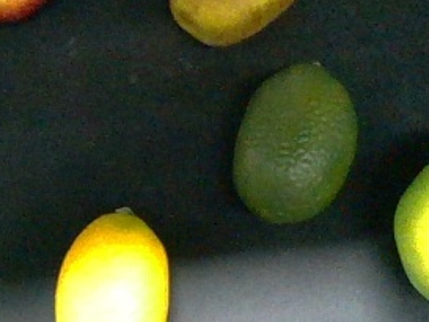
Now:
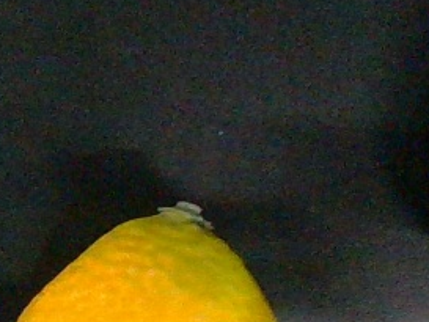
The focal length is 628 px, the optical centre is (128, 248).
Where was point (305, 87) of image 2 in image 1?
[191, 178]
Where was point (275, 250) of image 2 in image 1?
[189, 240]
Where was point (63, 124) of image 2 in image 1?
[102, 209]
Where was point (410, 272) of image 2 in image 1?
[246, 239]
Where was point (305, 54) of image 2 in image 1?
[189, 166]
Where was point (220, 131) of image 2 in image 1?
[160, 200]
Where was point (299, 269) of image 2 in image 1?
[200, 246]
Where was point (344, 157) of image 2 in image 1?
[211, 201]
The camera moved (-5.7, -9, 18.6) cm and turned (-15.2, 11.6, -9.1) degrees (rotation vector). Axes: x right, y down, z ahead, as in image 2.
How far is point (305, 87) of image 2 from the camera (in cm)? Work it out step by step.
Same point in image 1: (191, 178)
Lens distortion: small
Without the rotation = (191, 178) rotated by (15.2, -11.6, 9.1) degrees = (88, 2)
Shift in x = 88 − 305 = -217 px
Pixels from centre = 88 − 128 = -40 px
Depth = (focal length × move right − pixels from centre × move ahead) ÷ shift = (628 × (-5.7) − (-40) × 18.6) ÷ (-217) = (-3579.6 − (-744)) ÷ (-217) = -2835.6 ÷ (-217) = 13.1 cm
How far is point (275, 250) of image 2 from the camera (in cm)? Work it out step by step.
Same point in image 1: (189, 240)
Lens distortion: small
Without the rotation = (189, 240) rotated by (15.2, -11.6, 9.1) degrees = (75, 69)
Shift in x = 75 − 275 = -200 px
Pixels from centre = 75 − 128 = -53 px
Depth = (focal length × move right − pixels from centre × move ahead) ÷ shift = (628 × (-5.7) − (-53) × 18.6) ÷ (-200) = (-3579.6 − (-985.8)) ÷ (-200) = -2593.8 ÷ (-200) = 13.0 cm
